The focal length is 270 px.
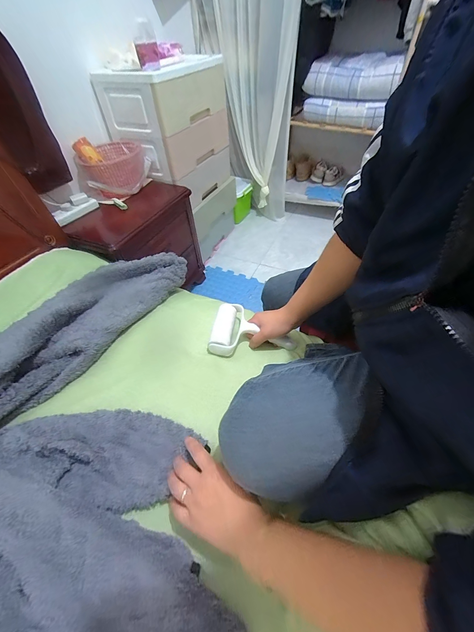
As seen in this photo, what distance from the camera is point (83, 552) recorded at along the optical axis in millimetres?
288

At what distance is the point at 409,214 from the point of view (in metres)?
0.218

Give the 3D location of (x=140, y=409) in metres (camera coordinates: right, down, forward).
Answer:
(-0.165, 0.161, 0.461)

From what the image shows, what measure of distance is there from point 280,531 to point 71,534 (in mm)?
229

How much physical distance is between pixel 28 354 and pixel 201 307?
1.102 feet

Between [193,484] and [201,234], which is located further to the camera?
[201,234]

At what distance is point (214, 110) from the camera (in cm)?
118.0

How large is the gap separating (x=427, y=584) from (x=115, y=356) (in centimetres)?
51.7

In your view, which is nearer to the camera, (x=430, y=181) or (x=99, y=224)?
(x=430, y=181)

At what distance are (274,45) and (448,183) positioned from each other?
140.9 cm

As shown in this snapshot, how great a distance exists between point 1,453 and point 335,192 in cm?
182.4

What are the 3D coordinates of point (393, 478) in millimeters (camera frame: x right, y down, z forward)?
(154, 159, 263)

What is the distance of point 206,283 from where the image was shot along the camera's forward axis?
1345 millimetres

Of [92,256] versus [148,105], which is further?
[148,105]

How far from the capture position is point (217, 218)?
139.2 centimetres

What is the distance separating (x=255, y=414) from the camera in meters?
0.308

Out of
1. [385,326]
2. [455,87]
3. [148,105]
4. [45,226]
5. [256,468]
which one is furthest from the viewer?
[148,105]

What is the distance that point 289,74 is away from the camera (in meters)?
1.183

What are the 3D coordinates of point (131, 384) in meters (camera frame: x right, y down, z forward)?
(-0.192, 0.126, 0.490)

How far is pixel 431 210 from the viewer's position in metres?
0.207

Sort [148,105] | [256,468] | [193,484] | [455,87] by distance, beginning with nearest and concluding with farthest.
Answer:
[455,87] < [256,468] < [193,484] < [148,105]

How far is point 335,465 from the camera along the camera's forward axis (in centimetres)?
28.1

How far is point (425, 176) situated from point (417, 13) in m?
1.377
